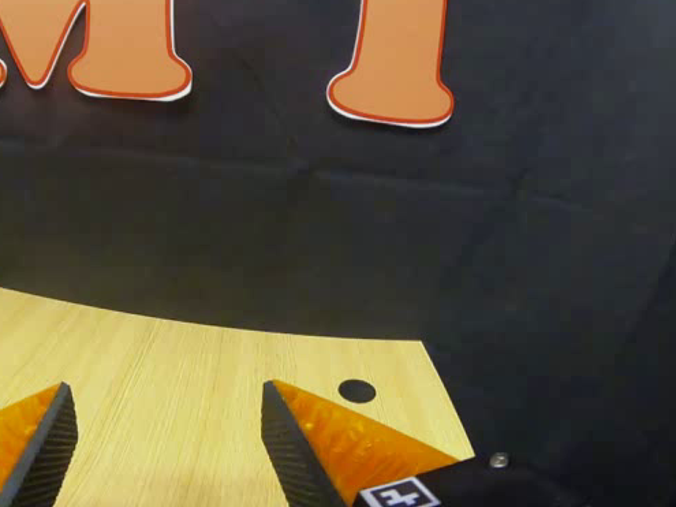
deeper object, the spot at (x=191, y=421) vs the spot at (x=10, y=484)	The spot at (x=191, y=421)
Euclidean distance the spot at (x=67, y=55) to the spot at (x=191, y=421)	20.5 inches
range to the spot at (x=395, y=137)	20.0 inches
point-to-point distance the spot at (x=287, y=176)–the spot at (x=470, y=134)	9.6 inches
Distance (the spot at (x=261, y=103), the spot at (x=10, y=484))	18.5 inches
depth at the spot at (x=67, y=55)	15.1 inches
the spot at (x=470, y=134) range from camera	20.7 inches
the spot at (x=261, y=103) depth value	18.2 inches
